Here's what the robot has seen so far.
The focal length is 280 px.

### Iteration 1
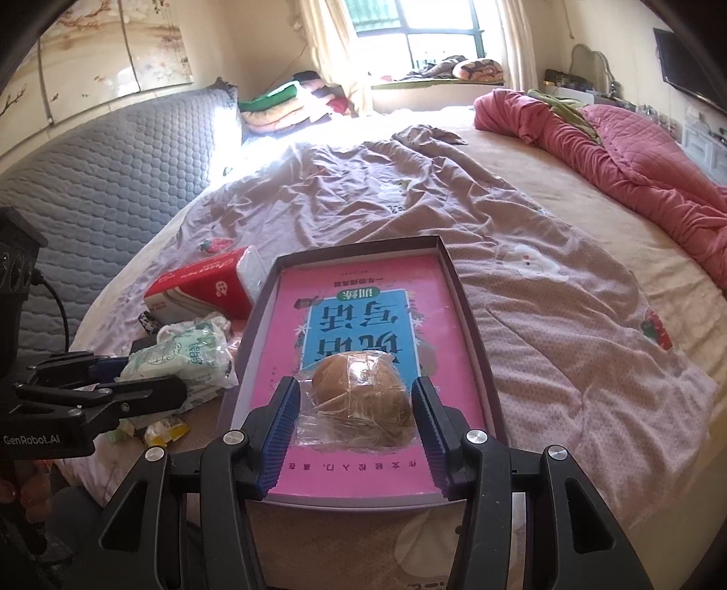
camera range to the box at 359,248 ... 36.6 centimeters.
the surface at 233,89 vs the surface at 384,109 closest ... The surface at 233,89.
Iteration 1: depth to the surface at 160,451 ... 6.3 centimeters.

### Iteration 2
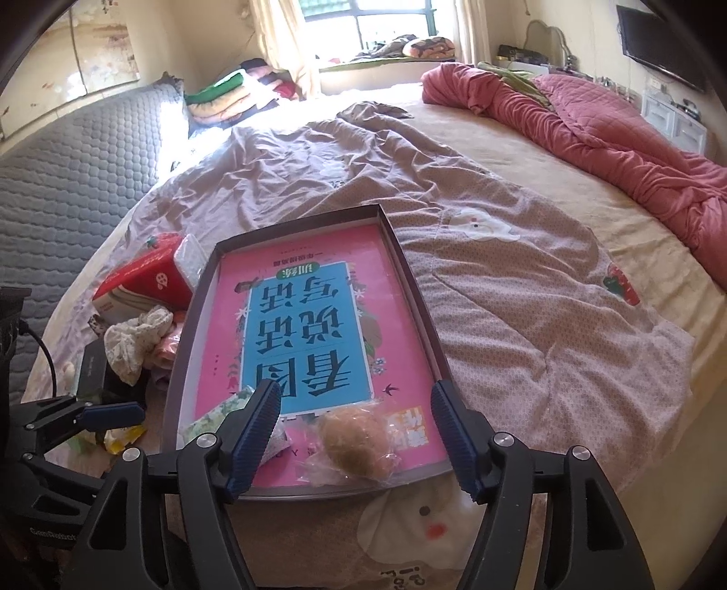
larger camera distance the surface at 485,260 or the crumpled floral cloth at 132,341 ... The surface at 485,260.
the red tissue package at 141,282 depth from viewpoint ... 26.5 centimeters.
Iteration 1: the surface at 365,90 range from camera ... 196.4 centimeters.

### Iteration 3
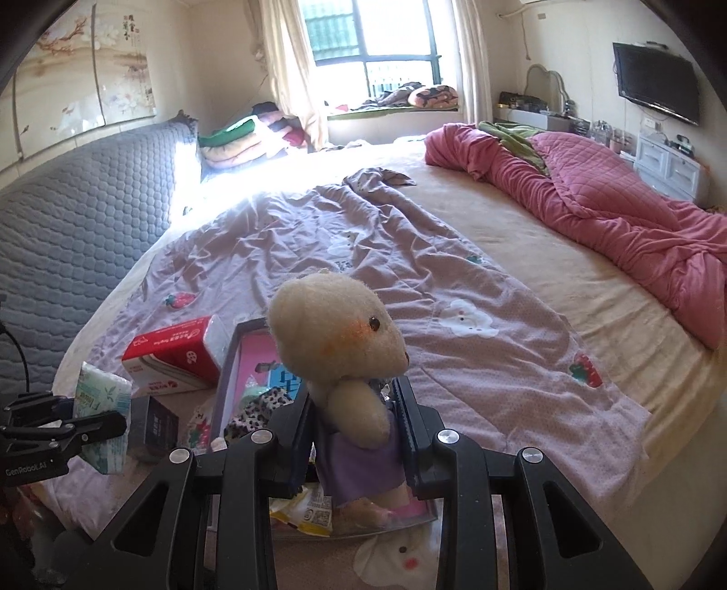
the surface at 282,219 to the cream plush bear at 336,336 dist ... 72.8 centimeters.
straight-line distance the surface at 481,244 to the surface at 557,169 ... 47.7 centimeters.
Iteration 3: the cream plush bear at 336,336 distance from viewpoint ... 8.4 centimeters.
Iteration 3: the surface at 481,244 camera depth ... 55.7 centimeters.
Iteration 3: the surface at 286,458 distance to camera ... 7.3 centimeters.
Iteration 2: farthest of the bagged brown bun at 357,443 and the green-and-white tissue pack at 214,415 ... The green-and-white tissue pack.
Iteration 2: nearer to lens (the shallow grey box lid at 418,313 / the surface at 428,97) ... The shallow grey box lid at 418,313.
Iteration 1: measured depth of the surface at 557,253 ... 30.6 centimeters.
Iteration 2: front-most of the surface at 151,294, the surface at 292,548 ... The surface at 292,548.
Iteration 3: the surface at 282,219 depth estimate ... 73.2 centimeters.
